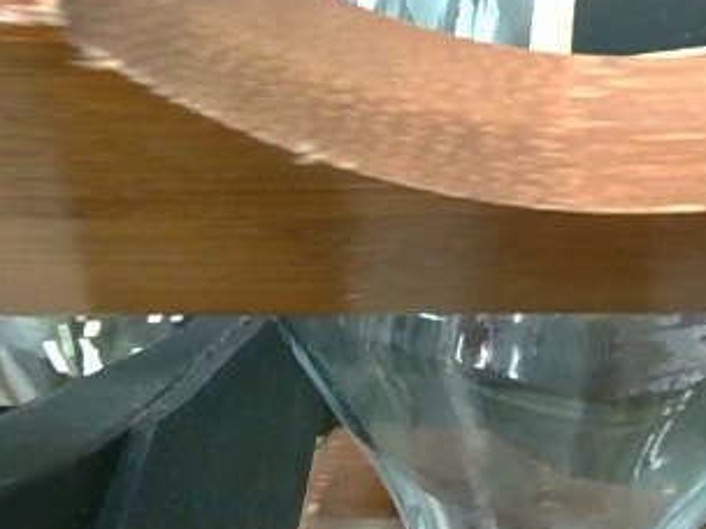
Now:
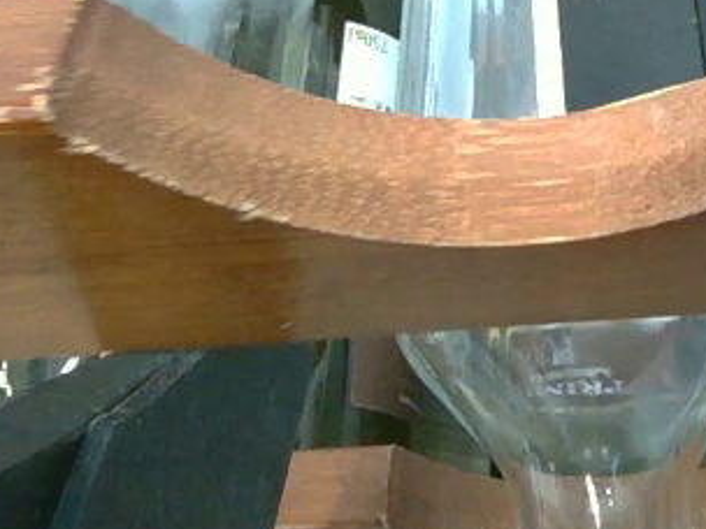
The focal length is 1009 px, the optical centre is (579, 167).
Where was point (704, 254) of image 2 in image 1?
out of view
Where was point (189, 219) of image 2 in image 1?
[233, 159]
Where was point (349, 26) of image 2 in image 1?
out of view
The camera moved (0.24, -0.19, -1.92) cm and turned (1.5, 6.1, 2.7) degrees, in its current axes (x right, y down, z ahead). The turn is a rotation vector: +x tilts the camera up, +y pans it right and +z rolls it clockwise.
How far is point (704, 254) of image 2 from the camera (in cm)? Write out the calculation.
In image 1: out of view, so can't triangulate
Depth by eye ≈ 8.9 cm
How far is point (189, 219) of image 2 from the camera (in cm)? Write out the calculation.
In image 1: (233, 159)
Lens distortion: small
Corrected for the turn = (233, 159) rotated by (-1.5, -6.1, -2.7) degrees = (108, 205)
Disparity in x = 108 - 189 = -81 px
Pixels from centre = 108 - 579 = -471 px
Depth = (focal length · move right - pixels from centre · move ahead) / disparity = (1009 · 0.24 - (-471) · (-1.92)) / (-81) = (242.16 - 904.32) / (-81) = -662.16 / (-81) = 8.2 cm
